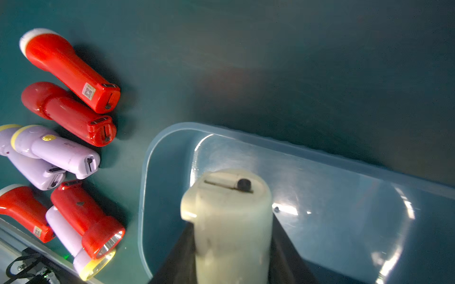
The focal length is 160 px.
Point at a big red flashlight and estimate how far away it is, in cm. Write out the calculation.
Location: (102, 231)
Edge pixels: (57, 188), (112, 248)
Size in the image = sqrt((112 - 57)^2 + (248 - 188)^2) = 81 px
Actual size: about 12.0 cm
Distance from the camera = focal length * actual size / size in the image = 160 * 12.0 / 81 = 23.7 cm
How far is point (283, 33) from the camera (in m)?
0.15
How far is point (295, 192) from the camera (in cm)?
16.9
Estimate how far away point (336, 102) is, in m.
0.15
